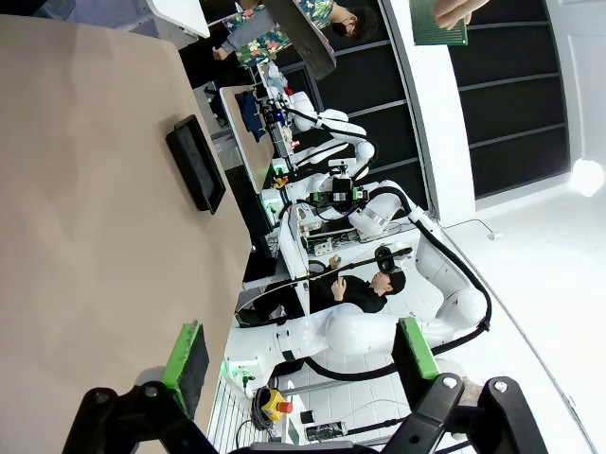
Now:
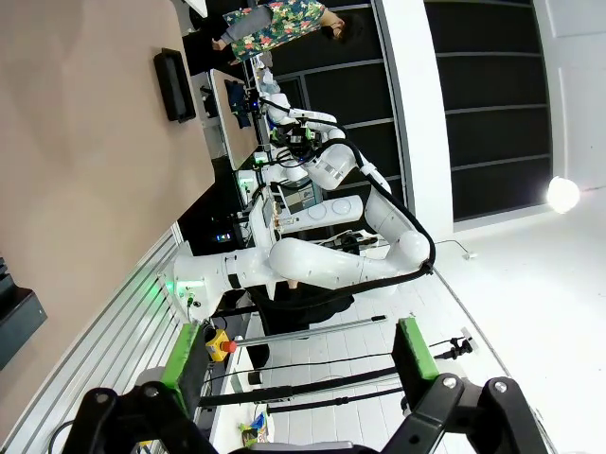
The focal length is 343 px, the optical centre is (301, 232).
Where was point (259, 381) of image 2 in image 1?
[312, 419]
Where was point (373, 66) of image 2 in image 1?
[380, 48]
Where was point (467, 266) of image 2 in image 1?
[493, 247]
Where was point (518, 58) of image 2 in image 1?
[526, 27]
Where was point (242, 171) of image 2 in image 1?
[266, 191]
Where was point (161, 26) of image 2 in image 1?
[165, 85]
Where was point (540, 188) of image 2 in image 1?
[559, 158]
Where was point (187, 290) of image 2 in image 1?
[239, 369]
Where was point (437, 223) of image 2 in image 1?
[460, 204]
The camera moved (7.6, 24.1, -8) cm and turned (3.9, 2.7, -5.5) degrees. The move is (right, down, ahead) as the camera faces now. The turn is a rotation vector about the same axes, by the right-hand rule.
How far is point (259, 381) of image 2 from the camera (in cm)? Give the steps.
Match in image 1: (312, 419)
Lens distortion: too large to triangulate
Depth ≈ 125.3 cm
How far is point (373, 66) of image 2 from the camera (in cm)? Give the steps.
Match in image 1: (380, 48)
Lens distortion: too large to triangulate
Depth ≈ 437.4 cm
